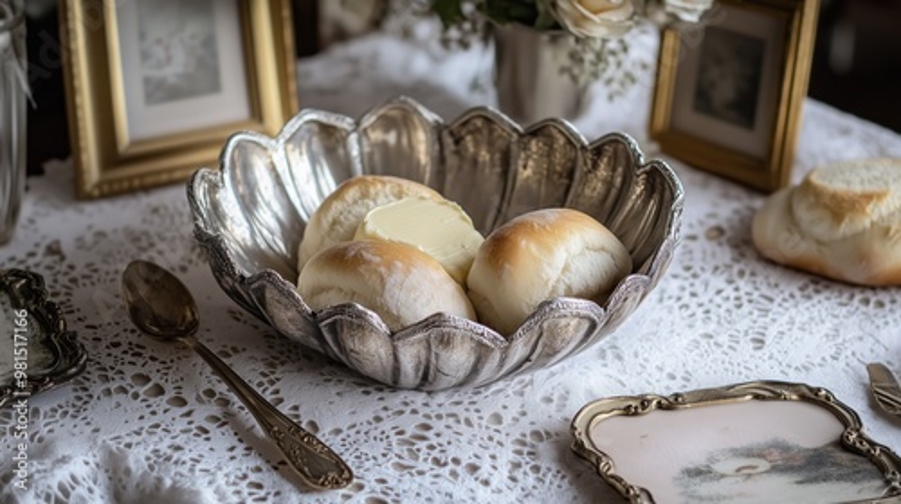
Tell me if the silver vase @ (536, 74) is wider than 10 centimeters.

No

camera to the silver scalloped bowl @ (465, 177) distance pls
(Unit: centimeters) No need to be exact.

About 98 centimeters.

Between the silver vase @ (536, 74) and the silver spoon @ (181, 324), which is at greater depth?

It would be the silver vase.

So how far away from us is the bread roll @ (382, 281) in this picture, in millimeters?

Its depth is about 808 millimeters.

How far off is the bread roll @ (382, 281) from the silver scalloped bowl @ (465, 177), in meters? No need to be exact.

About 0.18 meters apart.

